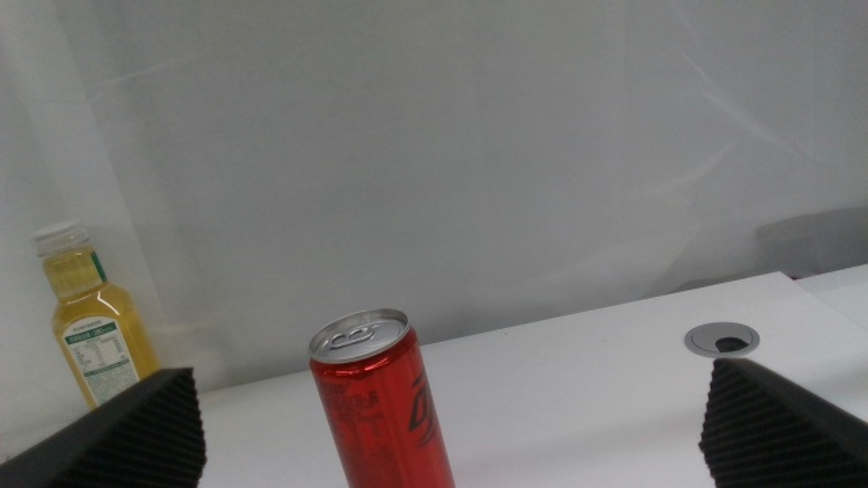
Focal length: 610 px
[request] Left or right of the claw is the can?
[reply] Left
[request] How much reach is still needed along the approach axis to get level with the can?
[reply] 15.7cm
